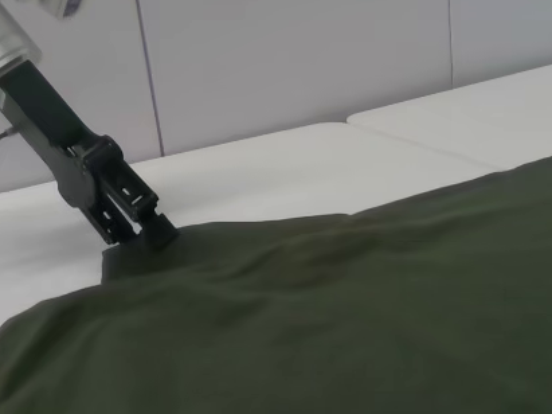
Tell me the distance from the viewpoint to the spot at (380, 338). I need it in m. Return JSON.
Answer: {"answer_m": 0.420}
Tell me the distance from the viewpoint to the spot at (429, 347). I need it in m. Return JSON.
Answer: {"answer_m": 0.406}
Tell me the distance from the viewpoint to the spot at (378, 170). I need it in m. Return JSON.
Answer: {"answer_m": 0.717}
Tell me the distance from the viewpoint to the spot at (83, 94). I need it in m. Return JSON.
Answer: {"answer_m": 0.803}
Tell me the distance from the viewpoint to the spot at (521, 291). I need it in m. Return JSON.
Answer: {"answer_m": 0.449}
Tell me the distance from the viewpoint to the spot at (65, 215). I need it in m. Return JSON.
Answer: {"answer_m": 0.702}
